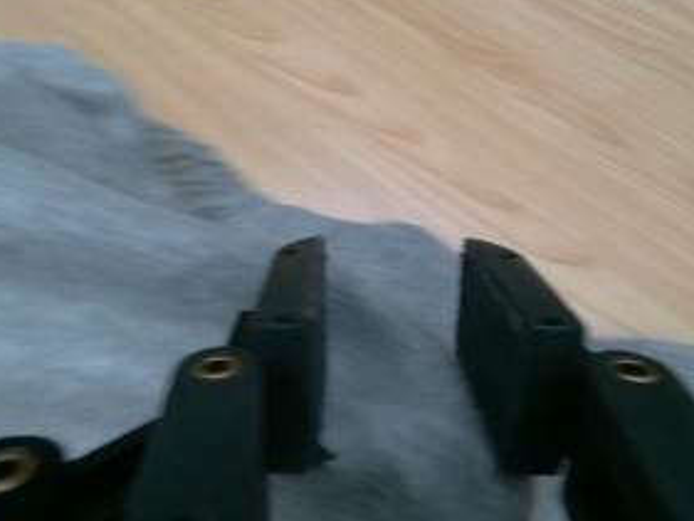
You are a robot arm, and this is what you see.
Which is nearer in depth, point (60, 285) or point (673, 40)? Use a full sentence.
Looking at point (60, 285) and point (673, 40), what sits nearer the lens is point (60, 285).
Which is farther from the spot the photo was taken from, the grey fabric @ (13, 277) or point (532, 196)? Use a full sentence.
Comparing the grey fabric @ (13, 277) with point (532, 196), the object at greater depth is point (532, 196).
Measure the straight-line distance from point (60, 285) to point (532, 196). Use a full sentence.
Measured point to point, point (60, 285) and point (532, 196) are 6.7 in apart.
Depth-wise, which is further back, point (381, 250) or point (359, 134)? Use a full sentence.
Of point (381, 250) and point (359, 134), the one with the larger depth is point (359, 134).
